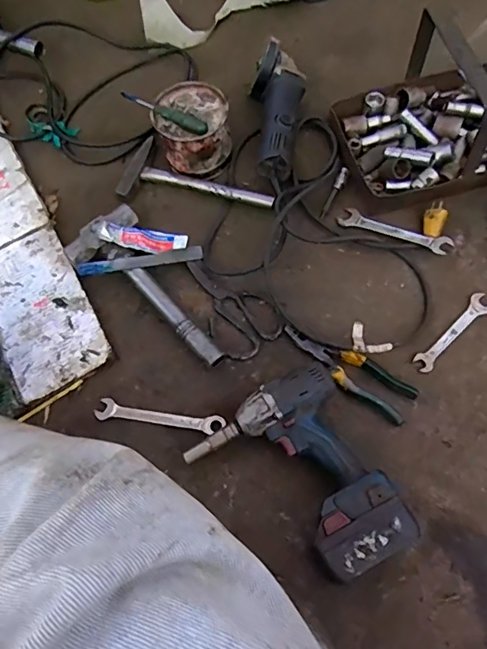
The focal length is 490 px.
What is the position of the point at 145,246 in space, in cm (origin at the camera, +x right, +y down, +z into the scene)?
(-14.6, -11.6, 73.4)

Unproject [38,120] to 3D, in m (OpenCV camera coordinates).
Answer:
(-0.342, -0.341, 0.821)

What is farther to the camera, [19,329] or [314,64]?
[314,64]

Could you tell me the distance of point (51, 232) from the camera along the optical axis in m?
0.755

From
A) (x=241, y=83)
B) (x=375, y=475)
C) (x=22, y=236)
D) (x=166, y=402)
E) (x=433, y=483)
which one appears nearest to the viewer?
(x=375, y=475)

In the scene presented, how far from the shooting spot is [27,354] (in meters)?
0.696

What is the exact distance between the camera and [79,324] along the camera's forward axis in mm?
707

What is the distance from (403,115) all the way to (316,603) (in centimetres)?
68.5

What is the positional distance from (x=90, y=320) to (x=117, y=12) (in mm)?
565

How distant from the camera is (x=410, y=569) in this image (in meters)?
0.576

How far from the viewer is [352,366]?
2.165ft

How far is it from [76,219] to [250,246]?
268 mm

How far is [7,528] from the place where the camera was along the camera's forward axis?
177mm

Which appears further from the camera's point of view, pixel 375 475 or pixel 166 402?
pixel 166 402

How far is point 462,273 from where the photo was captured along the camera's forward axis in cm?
69.5

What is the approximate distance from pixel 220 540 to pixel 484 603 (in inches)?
20.86

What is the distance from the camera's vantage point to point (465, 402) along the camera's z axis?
2.099 ft

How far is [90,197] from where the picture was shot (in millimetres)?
770

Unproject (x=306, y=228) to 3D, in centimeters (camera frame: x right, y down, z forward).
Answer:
(9.4, -14.5, 73.8)

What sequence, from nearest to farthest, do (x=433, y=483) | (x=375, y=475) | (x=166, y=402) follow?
(x=375, y=475) < (x=433, y=483) < (x=166, y=402)

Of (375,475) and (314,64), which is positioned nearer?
(375,475)

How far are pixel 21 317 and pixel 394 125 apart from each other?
2.069ft

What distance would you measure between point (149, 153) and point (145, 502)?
70.8cm
